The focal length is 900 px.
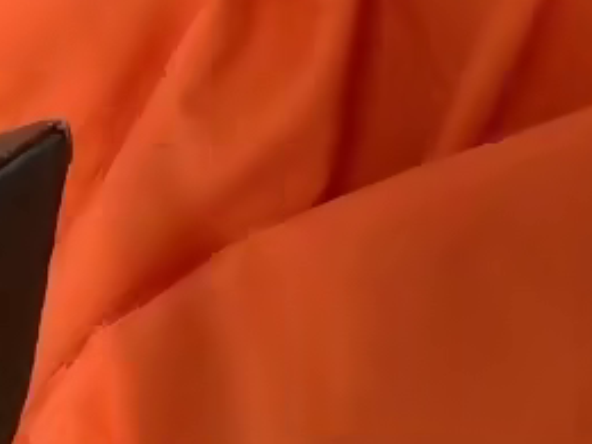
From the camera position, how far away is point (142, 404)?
0.13 meters

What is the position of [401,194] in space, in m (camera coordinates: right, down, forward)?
(0.013, -0.004, 0.117)

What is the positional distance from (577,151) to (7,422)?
0.236 ft

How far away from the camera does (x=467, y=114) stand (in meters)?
0.13

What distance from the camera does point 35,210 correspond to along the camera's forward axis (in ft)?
0.30

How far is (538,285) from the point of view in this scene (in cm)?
11.1

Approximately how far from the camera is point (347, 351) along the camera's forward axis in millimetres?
122

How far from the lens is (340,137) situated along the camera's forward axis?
136 mm

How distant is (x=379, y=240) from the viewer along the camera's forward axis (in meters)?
0.12

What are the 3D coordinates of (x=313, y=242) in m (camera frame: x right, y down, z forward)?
(0.002, 0.002, 0.123)

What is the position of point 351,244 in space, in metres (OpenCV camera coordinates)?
(0.007, 0.003, 0.119)

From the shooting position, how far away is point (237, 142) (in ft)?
0.44

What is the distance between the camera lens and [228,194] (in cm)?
13.5
